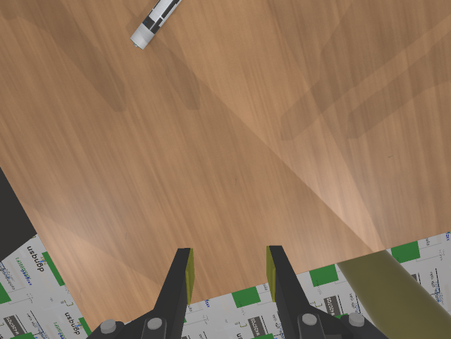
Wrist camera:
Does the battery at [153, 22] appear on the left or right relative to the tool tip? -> Left.
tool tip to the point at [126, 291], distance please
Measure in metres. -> 0.151 m.
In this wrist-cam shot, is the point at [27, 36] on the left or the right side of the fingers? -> Left.
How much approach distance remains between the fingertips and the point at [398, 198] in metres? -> 0.086 m.
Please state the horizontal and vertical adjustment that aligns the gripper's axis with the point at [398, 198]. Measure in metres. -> 0.135 m right and 0.004 m up.
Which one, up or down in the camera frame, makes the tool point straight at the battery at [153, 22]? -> Up.
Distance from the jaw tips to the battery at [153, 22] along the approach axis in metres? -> 0.072 m.
